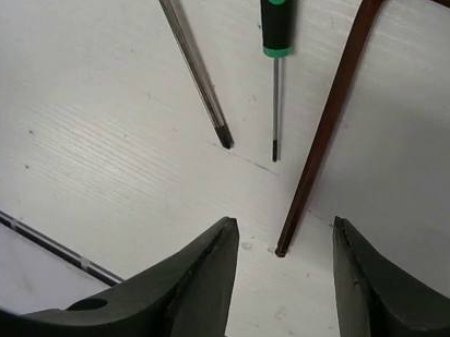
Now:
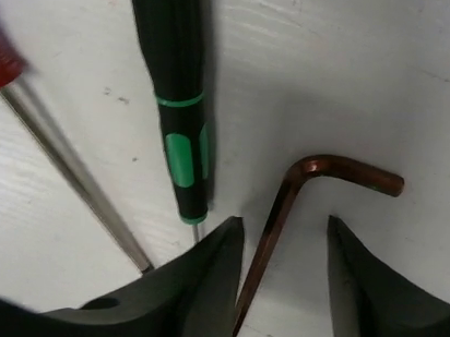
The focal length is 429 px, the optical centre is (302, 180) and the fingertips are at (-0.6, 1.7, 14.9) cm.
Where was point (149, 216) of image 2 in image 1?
[230, 68]
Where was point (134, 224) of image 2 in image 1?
[217, 75]
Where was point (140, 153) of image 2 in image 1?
out of view
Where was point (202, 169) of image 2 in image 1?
out of view
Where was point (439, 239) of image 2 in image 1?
out of view
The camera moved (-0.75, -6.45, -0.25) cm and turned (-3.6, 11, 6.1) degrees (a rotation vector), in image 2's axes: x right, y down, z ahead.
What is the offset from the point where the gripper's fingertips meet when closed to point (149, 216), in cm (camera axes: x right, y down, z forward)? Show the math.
Match in image 1: (230, 68)
Lens distortion: small
Corrected for the turn = (230, 68) rotated by (3.6, -11, -6.1) degrees = (125, 45)
Parallax in y = 45 - 216 = -171 px
Pixels from centre = 45 - 180 = -135 px
Depth = (focal length · move down - pixels from centre · move ahead) / parallax = (429 · (-6.45) - (-135) · (-0.25)) / (-171) = (-2767.05 - 33.75) / (-171) = -2800.8 / (-171) = 16.4 cm
Right of the camera = (x - centre x) · depth / focal length = (149 - 302) · 16.4 / 429 = -5.8 cm
Down from the camera = (y - centre y) · depth / focal length = (216 - 180) · 16.4 / 429 = 1.4 cm
From the fingertips = (right, down, depth) - fingertips = (-5.8, 1.4, 16.4) - (-0.6, 1.7, 14.9) = (-5.2, -0.3, 1.5) cm
Would the fingertips close on that exact spot? no
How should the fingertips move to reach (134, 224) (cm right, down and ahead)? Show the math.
Match in image 1: (217, 75)
Lens distortion: small
Corrected for the turn = (217, 75) rotated by (3.6, -11, -6.1) degrees = (111, 53)
Parallax in y = 53 - 224 = -171 px
Pixels from centre = 53 - 180 = -127 px
Depth = (focal length · move down - pixels from centre · move ahead) / parallax = (429 · (-6.45) - (-127) · (-0.25)) / (-171) = (-2767.05 - 31.75) / (-171) = -2798.8 / (-171) = 16.4 cm
Right of the camera = (x - centre x) · depth / focal length = (134 - 302) · 16.4 / 429 = -6.4 cm
Down from the camera = (y - centre y) · depth / focal length = (224 - 180) · 16.4 / 429 = 1.7 cm
From the fingertips = (right, down, depth) - fingertips = (-6.4, 1.7, 16.4) - (-0.6, 1.7, 14.9) = (-5.8, 0.0, 1.5) cm
Would the fingertips close on that exact spot? no
